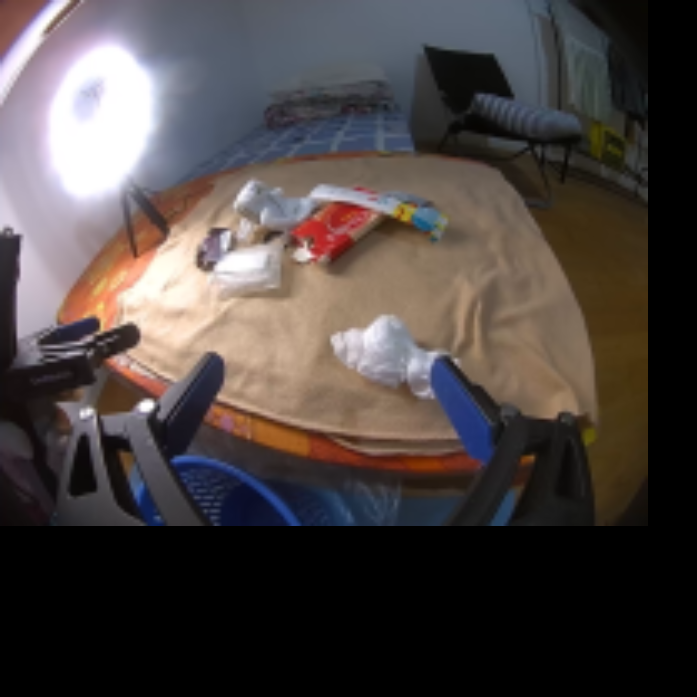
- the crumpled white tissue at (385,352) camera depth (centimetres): 17.1
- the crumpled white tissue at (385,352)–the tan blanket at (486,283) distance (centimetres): 14.6
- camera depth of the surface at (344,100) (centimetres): 111.2
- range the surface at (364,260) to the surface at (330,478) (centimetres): 40.1
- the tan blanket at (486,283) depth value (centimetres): 22.4
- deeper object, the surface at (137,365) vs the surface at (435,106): surface at (435,106)
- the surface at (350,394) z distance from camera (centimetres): 18.7
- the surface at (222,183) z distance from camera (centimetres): 55.2
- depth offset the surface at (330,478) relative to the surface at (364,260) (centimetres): 7.5
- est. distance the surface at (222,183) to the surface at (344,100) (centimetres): 101.2
